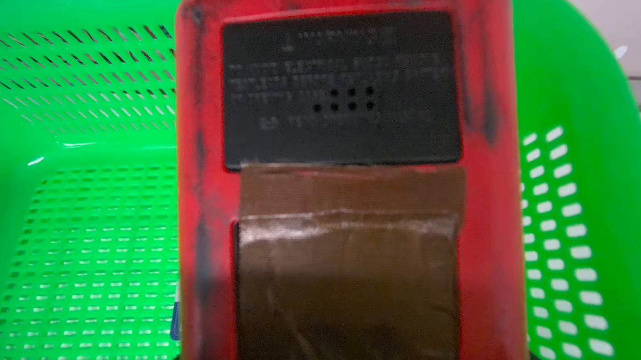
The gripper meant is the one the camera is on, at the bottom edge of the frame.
the red multimeter at (x=408, y=32) horizontal side vs hand = Right
the green basket at (x=66, y=249) lateral position vs fingertips = Left: 188 mm
the red multimeter at (x=408, y=32) offset above or below gripper aim (wrist camera) = Up: 90 mm
forward reach from the jaw tips to the green basket at (x=66, y=249) = 82 mm
